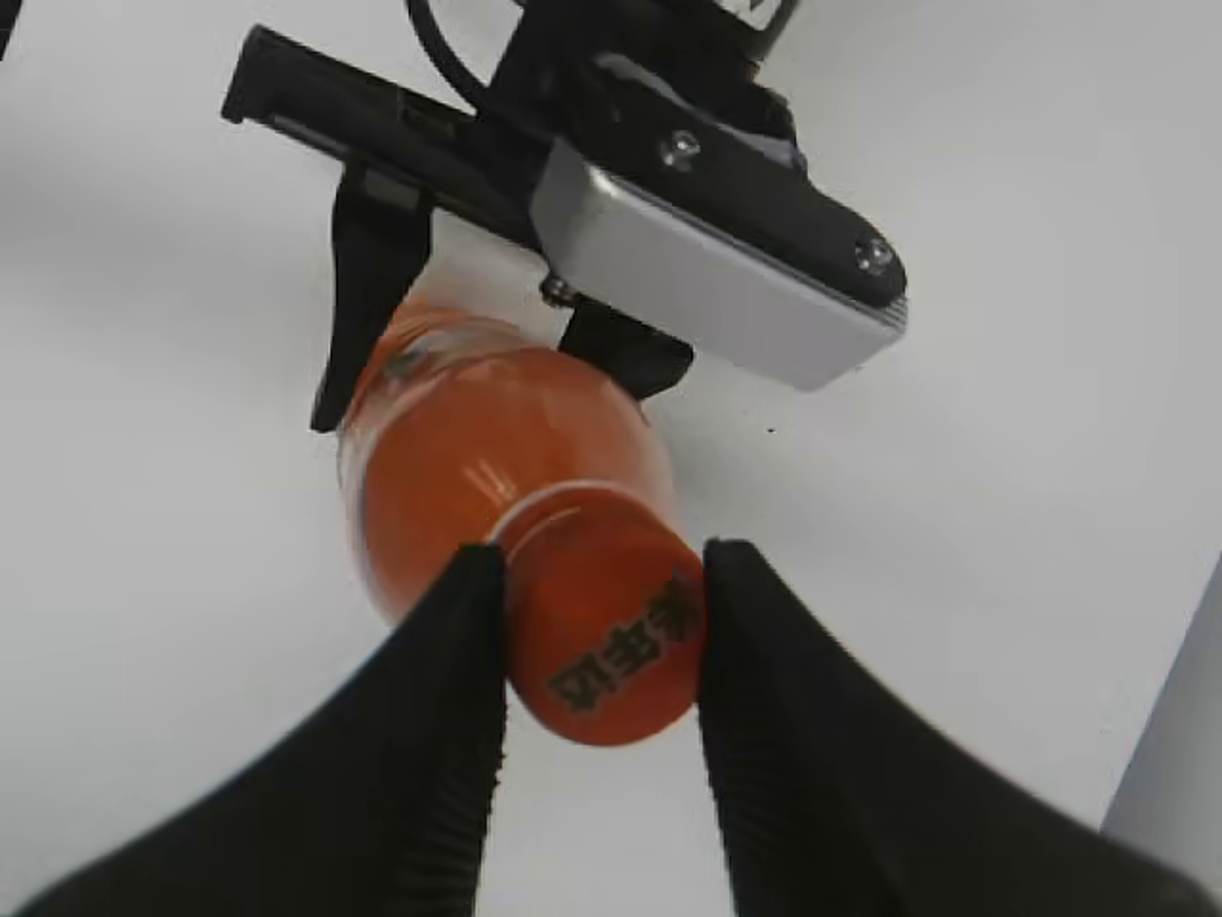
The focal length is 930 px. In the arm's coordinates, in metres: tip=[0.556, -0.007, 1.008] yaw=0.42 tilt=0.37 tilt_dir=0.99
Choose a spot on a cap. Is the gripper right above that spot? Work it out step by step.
Cap: at (611, 640)
Spot straight below the gripper: (606, 621)
Gap right in the picture ≈ -0.002 m
Gap up in the picture ≈ 0.001 m
Picture right, in the arm's axes = (cos(yaw), sin(yaw)) = (cos(0.42), sin(0.42)) = (0.913, 0.408)
Picture up, in the arm's axes = (-sin(yaw), cos(yaw)) = (-0.408, 0.913)
Move = gap right · picture right + gap up · picture up = -0.002 · (0.913, 0.408) + 0.001 · (-0.408, 0.913) = (-0.002, 0.000) m
New position = tip + move = (0.556, -0.007) + (-0.002, 0.000) = (0.554, -0.007) m
Distance to move = √((-0.002)² + 0.000²) = 0.002 m
Lined up (within 0.02 m)? 0.002 < 0.02, so yes
